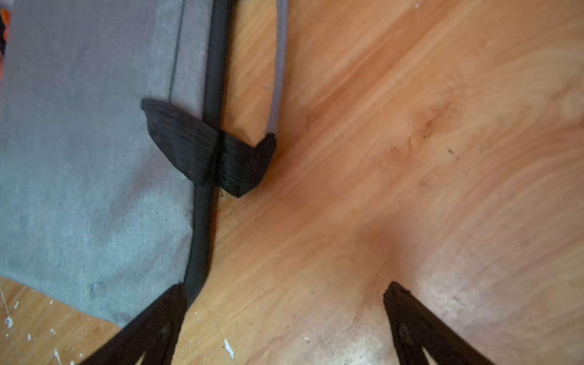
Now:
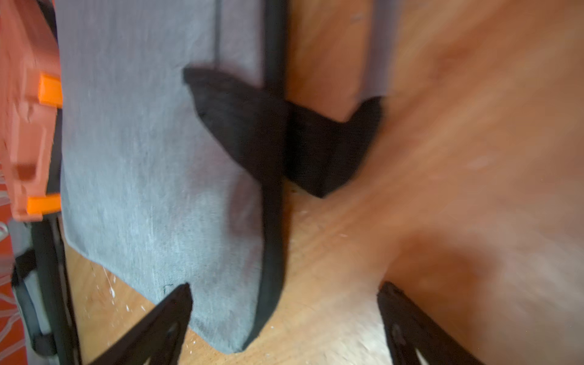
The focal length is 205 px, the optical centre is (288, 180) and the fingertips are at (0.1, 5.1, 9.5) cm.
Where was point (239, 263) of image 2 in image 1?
[170, 251]
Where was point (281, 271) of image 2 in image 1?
[207, 260]
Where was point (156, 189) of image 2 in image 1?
[100, 191]
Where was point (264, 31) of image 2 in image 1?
[208, 86]
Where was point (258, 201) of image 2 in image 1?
[191, 199]
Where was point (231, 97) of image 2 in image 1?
[177, 123]
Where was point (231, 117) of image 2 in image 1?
[178, 138]
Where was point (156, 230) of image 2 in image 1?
[93, 229]
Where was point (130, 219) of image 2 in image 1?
[64, 221]
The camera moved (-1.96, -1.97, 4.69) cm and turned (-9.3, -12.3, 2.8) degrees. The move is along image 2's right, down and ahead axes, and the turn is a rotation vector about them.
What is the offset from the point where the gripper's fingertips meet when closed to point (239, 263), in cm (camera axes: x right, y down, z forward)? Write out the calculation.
Match in image 1: (170, 251)
Lens distortion: small
Without the rotation = (170, 251) rotated by (9.3, 12.3, -2.8) degrees = (229, 215)
Disparity in y = 215 - 263 = -48 px
Pixels from centre = 215 - 180 = 35 px
Depth = (focal length * move down - pixels from centre * move ahead) / disparity = (205 * (-1.97) - 35 * 4.69) / (-48) = (-403.85 - 164.15) / (-48) = -568 / (-48) = 11.8 cm
Right of the camera: about -2.8 cm
Down from the camera: about 4.5 cm
Offset = (right, down, depth) - fingertips = (-2.8, 4.5, 11.8) - (0.1, 5.1, 9.5) = (-2.9, -0.6, 2.3) cm
Between the fingers? no
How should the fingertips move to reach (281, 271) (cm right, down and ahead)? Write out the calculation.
Match in image 1: (207, 260)
Lens distortion: small
Without the rotation = (207, 260) rotated by (9.3, 12.3, -2.8) degrees = (260, 223)
Disparity in y = 223 - 271 = -48 px
Pixels from centre = 223 - 180 = 43 px
Depth = (focal length * move down - pixels from centre * move ahead) / disparity = (205 * (-1.97) - 43 * 4.69) / (-48) = (-403.85 - 201.67) / (-48) = -605.52 / (-48) = 12.6 cm
Right of the camera: about -0.4 cm
Down from the camera: about 5.2 cm
Offset = (right, down, depth) - fingertips = (-0.4, 5.2, 12.6) - (0.1, 5.1, 9.5) = (-0.5, 0.1, 3.1) cm
Between the fingers? no
